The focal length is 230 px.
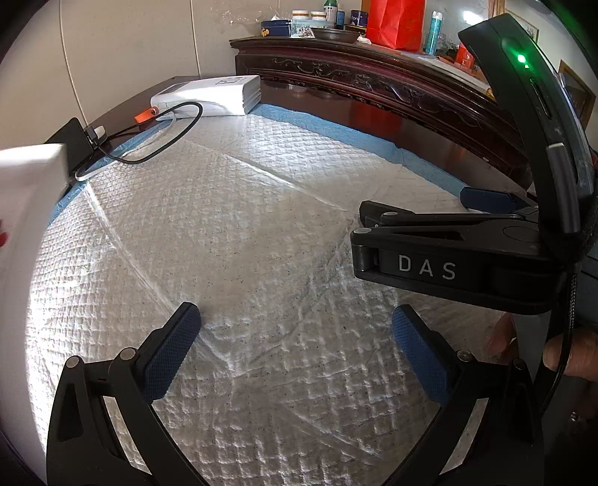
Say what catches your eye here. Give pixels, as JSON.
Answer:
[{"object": "black cable", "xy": [169, 142]}]

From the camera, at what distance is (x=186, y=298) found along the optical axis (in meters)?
0.11

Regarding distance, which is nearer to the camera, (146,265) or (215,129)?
(146,265)

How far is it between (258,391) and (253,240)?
0.09 metres

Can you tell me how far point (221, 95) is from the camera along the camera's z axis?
222 mm

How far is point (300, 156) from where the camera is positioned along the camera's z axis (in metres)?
0.19

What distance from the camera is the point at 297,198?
0.16 m

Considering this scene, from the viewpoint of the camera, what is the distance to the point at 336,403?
3.31 inches

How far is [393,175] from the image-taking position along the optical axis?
0.590ft

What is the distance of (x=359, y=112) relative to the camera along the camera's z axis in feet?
0.84

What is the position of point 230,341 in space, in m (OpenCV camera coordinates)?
(-0.031, 0.046, 0.101)

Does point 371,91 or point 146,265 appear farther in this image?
point 371,91

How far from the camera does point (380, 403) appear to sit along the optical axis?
0.08m

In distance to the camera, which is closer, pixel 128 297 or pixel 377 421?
pixel 377 421

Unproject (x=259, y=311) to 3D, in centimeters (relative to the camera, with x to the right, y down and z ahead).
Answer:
(-1.8, 3.3, 11.1)

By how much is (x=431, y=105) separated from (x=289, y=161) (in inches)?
16.89

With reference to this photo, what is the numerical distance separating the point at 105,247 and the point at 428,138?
35.6cm

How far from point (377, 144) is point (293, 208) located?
127mm
